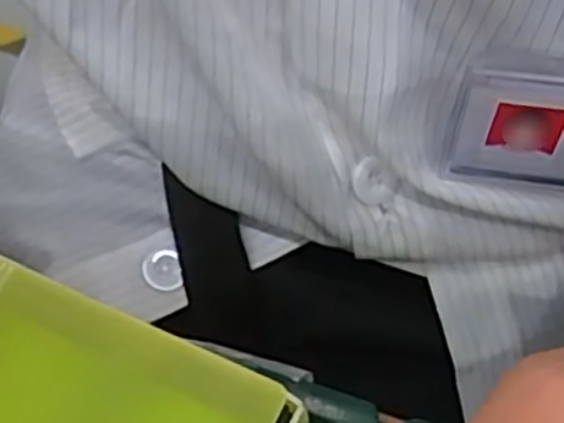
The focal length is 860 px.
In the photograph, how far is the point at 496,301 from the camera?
0.375 m

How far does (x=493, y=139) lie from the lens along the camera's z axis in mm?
301

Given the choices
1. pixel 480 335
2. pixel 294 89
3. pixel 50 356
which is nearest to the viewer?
pixel 50 356

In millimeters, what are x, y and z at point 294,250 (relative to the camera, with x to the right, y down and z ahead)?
(6, 17, 386)

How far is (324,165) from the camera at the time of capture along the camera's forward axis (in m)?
0.328

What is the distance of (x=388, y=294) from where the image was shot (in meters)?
0.382

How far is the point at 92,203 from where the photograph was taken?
15.87 inches

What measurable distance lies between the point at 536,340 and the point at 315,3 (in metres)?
0.192

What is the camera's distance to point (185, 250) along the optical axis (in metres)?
0.391

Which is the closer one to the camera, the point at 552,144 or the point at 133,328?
the point at 133,328

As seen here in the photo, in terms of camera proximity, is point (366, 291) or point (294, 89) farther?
point (366, 291)

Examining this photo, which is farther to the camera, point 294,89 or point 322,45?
point 294,89

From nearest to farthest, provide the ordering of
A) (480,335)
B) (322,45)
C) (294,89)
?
(322,45) → (294,89) → (480,335)

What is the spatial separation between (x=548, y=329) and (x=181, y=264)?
17.0 cm

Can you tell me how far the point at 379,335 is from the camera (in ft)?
1.257

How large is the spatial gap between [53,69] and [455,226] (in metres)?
0.201

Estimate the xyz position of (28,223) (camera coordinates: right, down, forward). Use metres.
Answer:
(-0.114, 0.006, 0.407)

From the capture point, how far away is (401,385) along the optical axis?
1.250ft

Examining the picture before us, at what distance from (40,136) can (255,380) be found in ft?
0.908

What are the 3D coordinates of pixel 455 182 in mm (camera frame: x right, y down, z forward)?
(68, -11, 332)

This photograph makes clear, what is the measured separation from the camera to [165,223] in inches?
15.50

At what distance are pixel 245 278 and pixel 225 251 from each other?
0.58 inches

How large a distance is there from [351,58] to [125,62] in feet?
0.268
